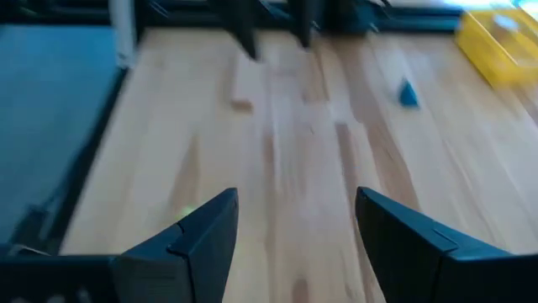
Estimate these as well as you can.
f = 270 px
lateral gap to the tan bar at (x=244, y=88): left: 2.3 inches
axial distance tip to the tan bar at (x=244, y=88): 13.3 inches
